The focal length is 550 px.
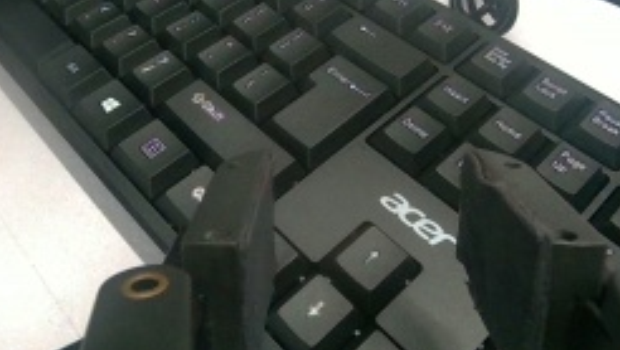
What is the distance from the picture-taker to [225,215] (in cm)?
7.8

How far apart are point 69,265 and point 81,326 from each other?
0.064ft

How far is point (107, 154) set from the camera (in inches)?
6.36

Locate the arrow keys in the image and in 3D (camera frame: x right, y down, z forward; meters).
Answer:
(336,300), at (0.006, 0.029, 0.129)

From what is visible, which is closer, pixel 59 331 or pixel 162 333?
pixel 162 333

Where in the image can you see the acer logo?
(417, 220)

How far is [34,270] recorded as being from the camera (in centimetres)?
15.7

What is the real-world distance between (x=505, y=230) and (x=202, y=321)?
0.045 m

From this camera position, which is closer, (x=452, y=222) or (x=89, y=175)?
(x=452, y=222)

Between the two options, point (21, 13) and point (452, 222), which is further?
point (21, 13)

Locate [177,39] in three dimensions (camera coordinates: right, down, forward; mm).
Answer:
(-44, -45, 182)

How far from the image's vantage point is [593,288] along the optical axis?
0.230 ft

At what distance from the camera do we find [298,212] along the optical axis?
5.75 inches

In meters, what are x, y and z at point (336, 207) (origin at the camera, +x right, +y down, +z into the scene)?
(0.007, 0.009, 0.147)

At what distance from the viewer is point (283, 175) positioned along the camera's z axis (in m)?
0.152

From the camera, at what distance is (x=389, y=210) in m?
0.146

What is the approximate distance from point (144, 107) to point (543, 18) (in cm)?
15.9

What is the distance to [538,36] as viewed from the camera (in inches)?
8.37

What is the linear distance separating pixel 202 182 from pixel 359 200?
4.3cm
